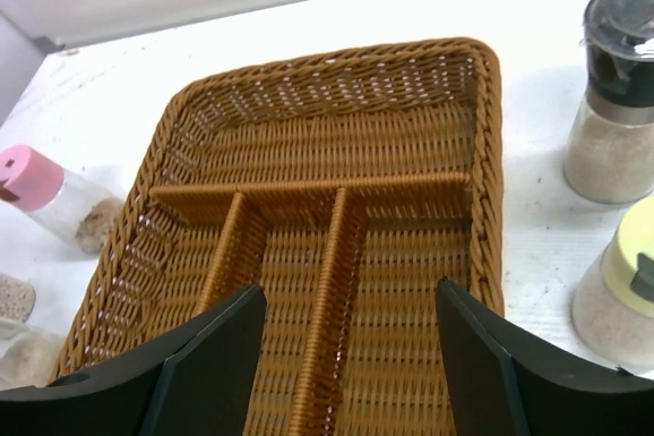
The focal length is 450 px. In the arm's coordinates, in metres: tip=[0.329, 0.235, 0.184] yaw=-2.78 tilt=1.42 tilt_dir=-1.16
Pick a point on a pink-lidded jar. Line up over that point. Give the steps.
Pink-lidded jar: at (79, 211)
Spot straight below the gripper: (434, 388)
Gap right in the picture ≈ -0.291 m
Gap up in the picture ≈ 0.163 m
Picture right, in the arm's axes = (cos(yaw), sin(yaw)) = (cos(-2.78), sin(-2.78)) = (-0.935, -0.354)
Picture up, in the arm's axes = (-sin(yaw), cos(yaw)) = (0.354, -0.935)
Move = gap right × picture right + gap up × picture up = -0.291 × (-0.935, -0.354) + 0.163 × (0.354, -0.935) = (0.330, -0.049) m
New position = tip + move = (0.329, 0.235) + (0.330, -0.049) = (0.659, 0.186) m
Length of the move = √(0.330² + (-0.049)²) = 0.334 m
Already lined up (within 0.02 m)? 0.334 ≥ 0.02, so no
